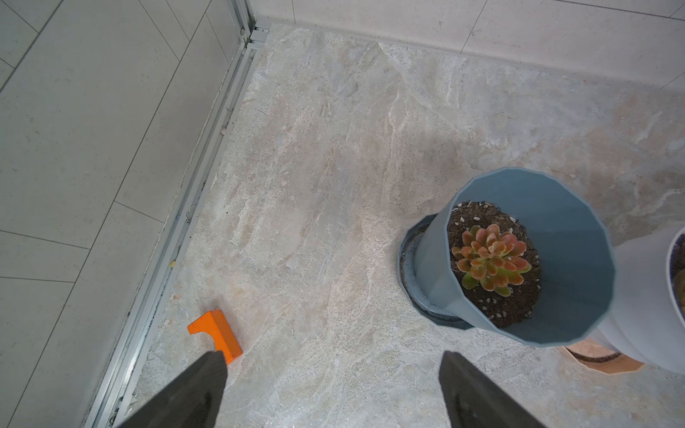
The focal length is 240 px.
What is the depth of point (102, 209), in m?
0.28
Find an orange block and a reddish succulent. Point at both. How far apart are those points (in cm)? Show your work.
Orange block: at (218, 332), depth ≈ 26.8 cm
Reddish succulent: at (491, 259), depth ≈ 22.4 cm
Offset in the image plane ≈ 28.8 cm
Depth offset = 26.8 - 22.4 = 4.4 cm
Total distance = sqrt(offset in the image plane^2 + depth offset^2) = sqrt(28.8^2 + 4.4^2) = 29.1 cm
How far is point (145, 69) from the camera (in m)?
0.30
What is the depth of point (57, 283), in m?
0.25
